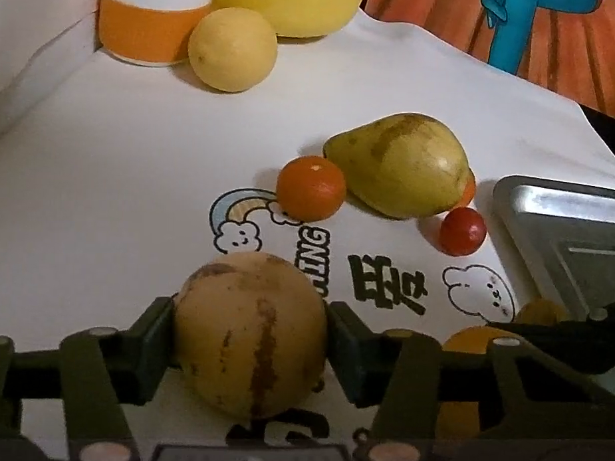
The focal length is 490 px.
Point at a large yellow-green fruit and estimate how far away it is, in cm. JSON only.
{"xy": [250, 315], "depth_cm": 12.7}
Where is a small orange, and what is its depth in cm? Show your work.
Position in the image: (310, 189)
Edge pixels: (276, 189), (346, 189)
Span in the image = 346 - 276 = 70 px
Real span ~ 3.3 cm
Distance from the camera = focal length * real span / span in the image = 490 * 3.3 / 70 = 23.1 cm
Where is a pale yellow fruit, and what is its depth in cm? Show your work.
Position in the image: (232, 48)
Edge pixels: (188, 50), (276, 50)
Span in the image = 276 - 188 = 88 px
Real span ~ 5.8 cm
Distance from the camera = focal length * real span / span in the image = 490 * 5.8 / 88 = 32.3 cm
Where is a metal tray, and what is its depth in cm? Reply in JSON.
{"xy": [583, 240], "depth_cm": 26.2}
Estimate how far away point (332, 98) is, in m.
0.350
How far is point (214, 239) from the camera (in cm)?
21.1
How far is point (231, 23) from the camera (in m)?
0.295
